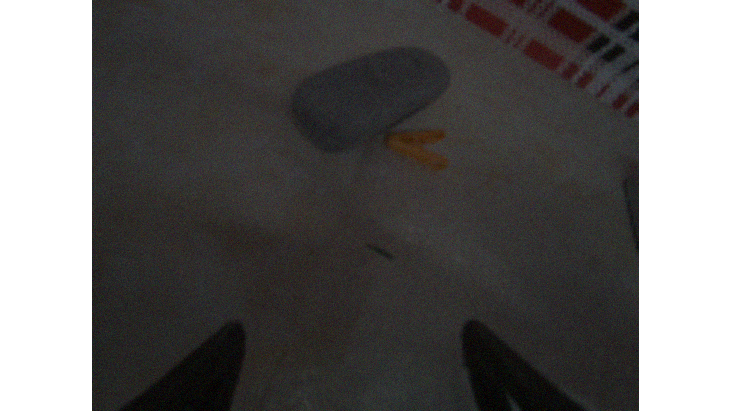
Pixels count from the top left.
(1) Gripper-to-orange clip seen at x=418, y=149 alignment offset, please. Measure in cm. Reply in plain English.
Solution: Move the gripper 5.9 centimeters to the right and 3.6 centimeters up.
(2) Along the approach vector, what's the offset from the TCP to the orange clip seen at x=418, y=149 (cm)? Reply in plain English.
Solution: 13.9 centimeters or so.
